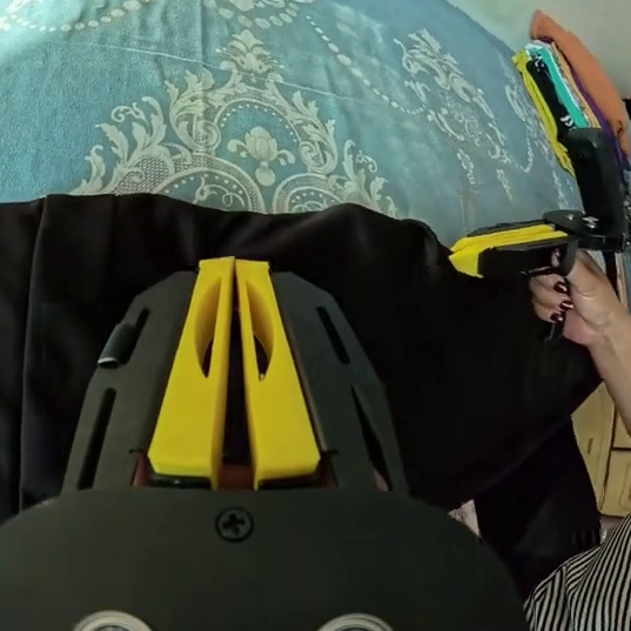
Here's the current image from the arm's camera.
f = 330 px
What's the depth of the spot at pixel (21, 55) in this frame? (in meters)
Close to 0.167m.
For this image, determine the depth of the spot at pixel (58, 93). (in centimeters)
I'd estimate 19.1cm.
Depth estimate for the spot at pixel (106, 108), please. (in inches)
The depth is 8.5in.
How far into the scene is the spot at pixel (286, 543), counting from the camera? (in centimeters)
Looks like 5.0cm.
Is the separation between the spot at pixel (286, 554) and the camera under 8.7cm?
yes
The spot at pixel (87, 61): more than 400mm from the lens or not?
no
